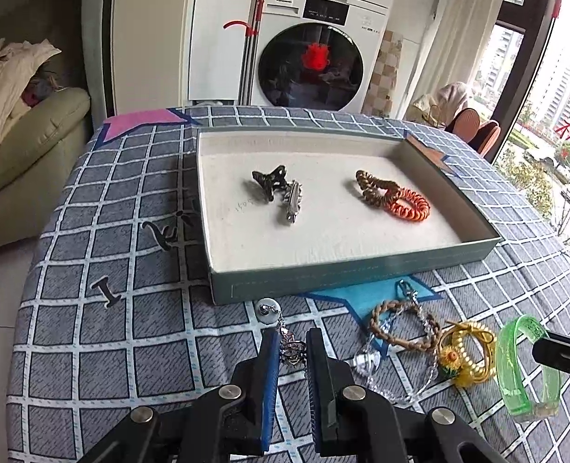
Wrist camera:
Seen from the camera, of the washing machine at (x=314, y=57) and the grey-green tray at (x=351, y=266) the further one is the washing machine.
Of point (x=250, y=82) and the silver clip at (x=291, y=202), the one in front from the camera's view is the silver clip at (x=291, y=202).
For point (x=115, y=419) versus point (x=189, y=97), closer to the camera is point (x=115, y=419).
The grey-green tray at (x=351, y=266) and the silver clip at (x=291, y=202) are 3.8 inches apart.
Point (x=486, y=143) is at a depth of 36.2 inches.
Point (x=352, y=448) has a depth from the camera of 2.3 inches.
The picture puts point (x=392, y=297) at a depth of 8.5 inches.
Seen from the camera, point (x=377, y=108) lies at a depth of 57.0 inches.
